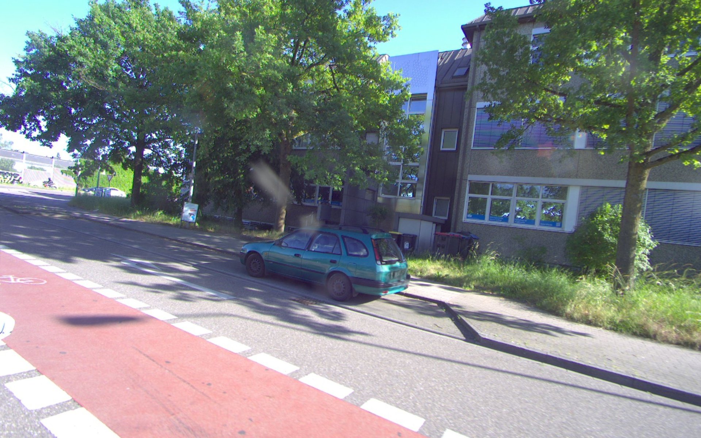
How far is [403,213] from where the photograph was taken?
21.0m

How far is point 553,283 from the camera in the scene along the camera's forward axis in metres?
8.90

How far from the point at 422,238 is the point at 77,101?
1926cm

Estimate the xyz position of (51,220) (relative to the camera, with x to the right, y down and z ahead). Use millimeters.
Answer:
(-12925, -334, 15500)

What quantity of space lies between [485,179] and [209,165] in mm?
14420

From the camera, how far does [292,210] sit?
2556 cm

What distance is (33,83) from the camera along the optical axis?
17.9m

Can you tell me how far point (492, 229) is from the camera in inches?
729

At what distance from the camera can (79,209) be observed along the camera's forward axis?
72.6 ft

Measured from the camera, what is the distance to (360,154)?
10.9 metres

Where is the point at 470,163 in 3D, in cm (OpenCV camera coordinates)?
(633, -336, 1924)

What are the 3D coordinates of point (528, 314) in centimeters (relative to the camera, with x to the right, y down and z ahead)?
(381, 178, 780)

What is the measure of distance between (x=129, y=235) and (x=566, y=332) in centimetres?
1419

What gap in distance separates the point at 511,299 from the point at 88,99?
20.8 metres

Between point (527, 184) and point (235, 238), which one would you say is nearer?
point (235, 238)

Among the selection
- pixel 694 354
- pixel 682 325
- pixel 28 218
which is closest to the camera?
pixel 694 354

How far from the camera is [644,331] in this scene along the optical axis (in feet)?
23.5

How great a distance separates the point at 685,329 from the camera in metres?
7.18

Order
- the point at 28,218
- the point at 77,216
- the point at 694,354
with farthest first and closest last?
the point at 77,216
the point at 28,218
the point at 694,354

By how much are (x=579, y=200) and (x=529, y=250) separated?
4101 mm

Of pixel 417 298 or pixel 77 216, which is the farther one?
pixel 77 216

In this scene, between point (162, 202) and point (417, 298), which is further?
point (162, 202)

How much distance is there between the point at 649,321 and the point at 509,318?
115 inches
